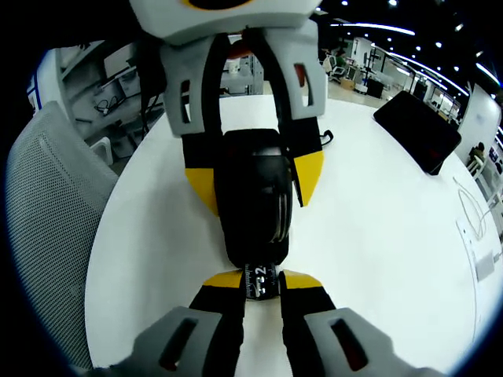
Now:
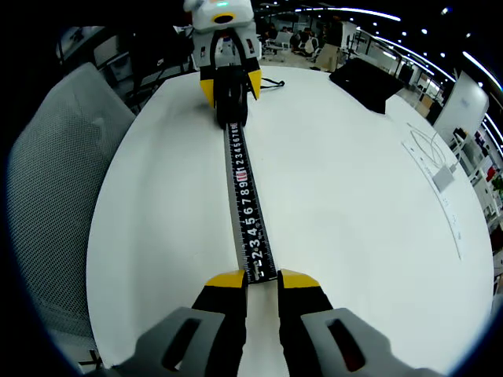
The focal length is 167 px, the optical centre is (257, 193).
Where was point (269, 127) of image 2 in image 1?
[317, 255]
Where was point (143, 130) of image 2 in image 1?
[119, 218]
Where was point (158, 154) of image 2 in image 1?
[139, 289]
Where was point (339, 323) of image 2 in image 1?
on the gripper
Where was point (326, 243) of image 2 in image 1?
out of view
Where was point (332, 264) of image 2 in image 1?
out of view
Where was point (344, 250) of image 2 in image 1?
out of view
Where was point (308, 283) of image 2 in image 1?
on the gripper
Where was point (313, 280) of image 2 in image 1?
on the gripper
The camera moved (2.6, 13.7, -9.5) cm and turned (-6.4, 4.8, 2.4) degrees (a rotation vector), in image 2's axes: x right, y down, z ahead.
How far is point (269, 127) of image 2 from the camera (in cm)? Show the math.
Same point in image 1: (317, 255)
Lens distortion: too large to triangulate
Depth ≈ 23.7 cm
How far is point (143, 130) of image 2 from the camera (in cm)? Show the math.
Same point in image 1: (119, 218)
Lens distortion: too large to triangulate
Depth ≈ 23.6 cm
